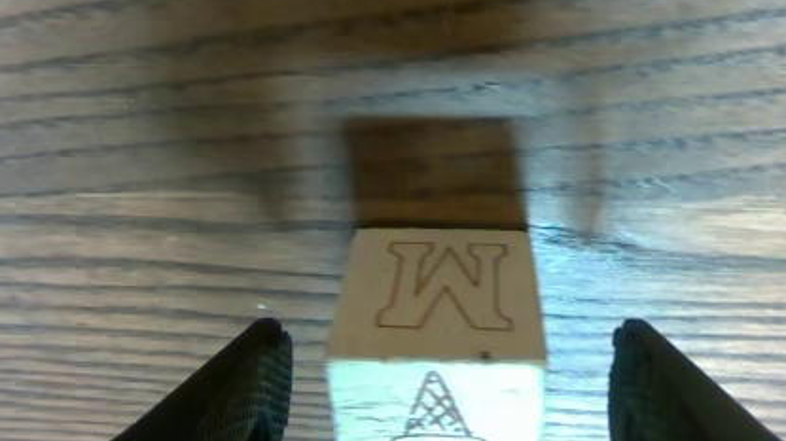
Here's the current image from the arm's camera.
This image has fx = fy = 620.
Query: Distance of the white block at column 436, row 335 from the lens? Use a full sentence.
Result: The white block at column 436, row 335 sits 3.3 inches from the camera.
Query: lateral/vertical alignment correction for the white block at column 436, row 335
Use a full sentence.
Result: To line the gripper up with the white block at column 436, row 335, it should move 0.0 inches right and 0.4 inches up.
